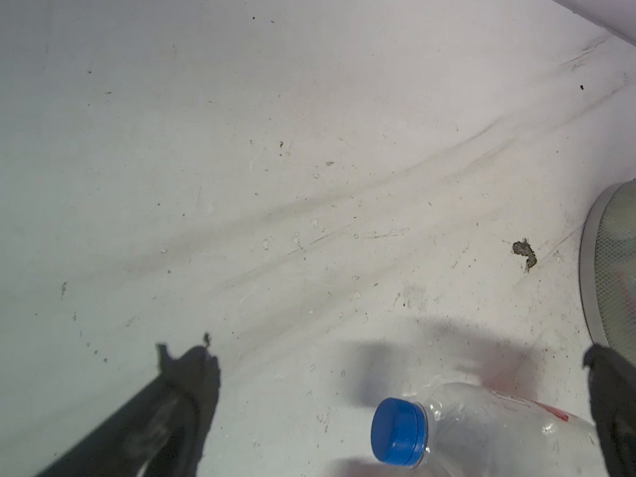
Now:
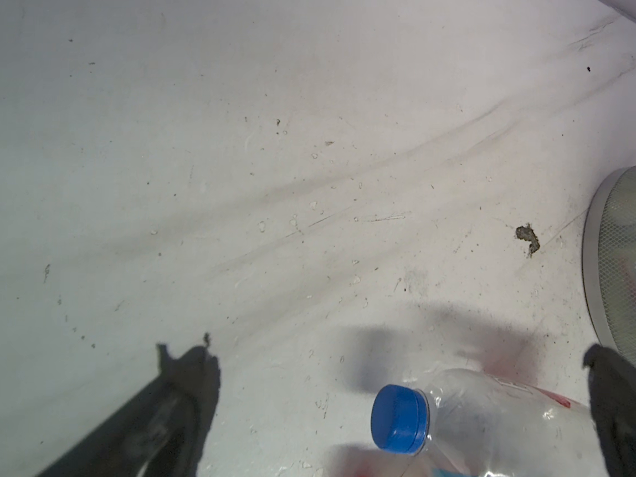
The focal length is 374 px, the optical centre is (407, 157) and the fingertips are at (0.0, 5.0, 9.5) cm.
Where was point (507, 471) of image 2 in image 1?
out of view
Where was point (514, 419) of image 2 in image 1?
[513, 432]
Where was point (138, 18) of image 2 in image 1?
[149, 50]
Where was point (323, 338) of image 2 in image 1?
[325, 352]
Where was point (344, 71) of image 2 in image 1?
[344, 95]
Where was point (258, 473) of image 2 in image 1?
out of view
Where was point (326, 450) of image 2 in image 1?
[327, 464]
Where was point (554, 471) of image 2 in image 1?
out of view
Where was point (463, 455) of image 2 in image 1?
[462, 468]
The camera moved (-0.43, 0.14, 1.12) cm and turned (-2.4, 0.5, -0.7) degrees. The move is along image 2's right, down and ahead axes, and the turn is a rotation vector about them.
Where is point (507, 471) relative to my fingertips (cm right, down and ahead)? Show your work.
Same point in image 1: out of view, so can't triangulate
Depth by eye ≈ 21.4 cm
Right of the camera ≈ 5.8 cm
Down from the camera ≈ 16.9 cm
Offset = (right, down, depth) - fingertips = (5.8, 16.9, 21.4) - (0.0, 5.0, 9.5) = (5.8, 11.9, 11.9) cm
Would closing now pinch that exact spot? no
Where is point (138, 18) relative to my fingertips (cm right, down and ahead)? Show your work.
Same point in image 1: (149, 50)
Lens distortion: small, but non-square pixels can throw off triangulation
Depth by eye ≈ 20.6 cm
Right of the camera ≈ -14.8 cm
Down from the camera ≈ -7.2 cm
Offset = (right, down, depth) - fingertips = (-14.8, -7.2, 20.6) - (0.0, 5.0, 9.5) = (-14.8, -12.2, 11.1) cm
Would closing now pinch that exact spot? no
